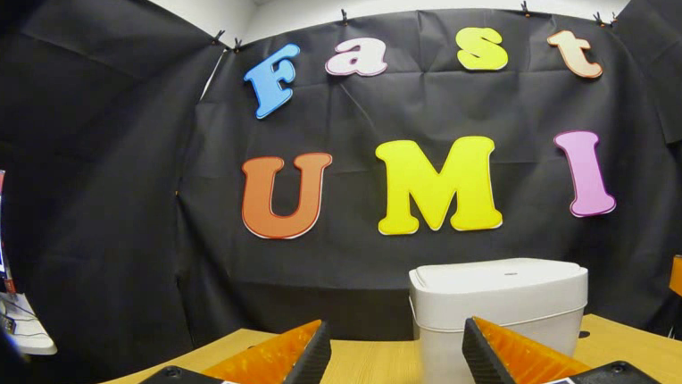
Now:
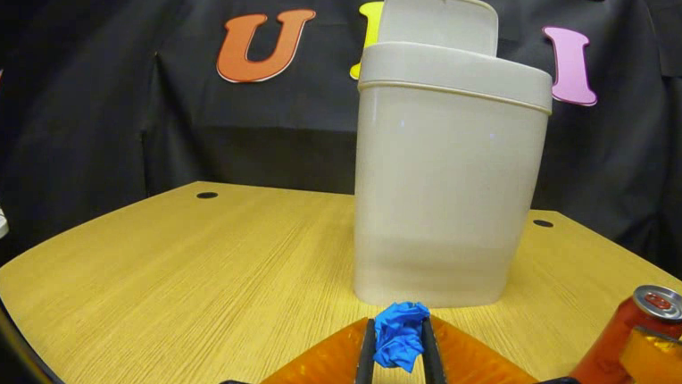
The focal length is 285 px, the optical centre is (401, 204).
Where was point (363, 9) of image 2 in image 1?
[379, 152]
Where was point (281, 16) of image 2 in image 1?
[298, 161]
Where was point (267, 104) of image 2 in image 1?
[301, 262]
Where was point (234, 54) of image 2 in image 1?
[258, 206]
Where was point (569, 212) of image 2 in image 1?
[604, 312]
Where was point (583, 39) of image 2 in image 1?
[592, 138]
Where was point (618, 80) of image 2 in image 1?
[629, 168]
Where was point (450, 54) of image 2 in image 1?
[507, 290]
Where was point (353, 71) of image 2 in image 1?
[381, 227]
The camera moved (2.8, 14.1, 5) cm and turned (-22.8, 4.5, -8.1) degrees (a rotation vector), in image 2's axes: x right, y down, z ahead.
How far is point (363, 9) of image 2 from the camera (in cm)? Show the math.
Match in image 1: (379, 152)
Lens distortion: too large to triangulate
Depth by eye ~ 61.2 cm
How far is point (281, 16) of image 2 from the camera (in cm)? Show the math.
Match in image 1: (298, 161)
Lens distortion: too large to triangulate
Depth by eye ~ 60.0 cm
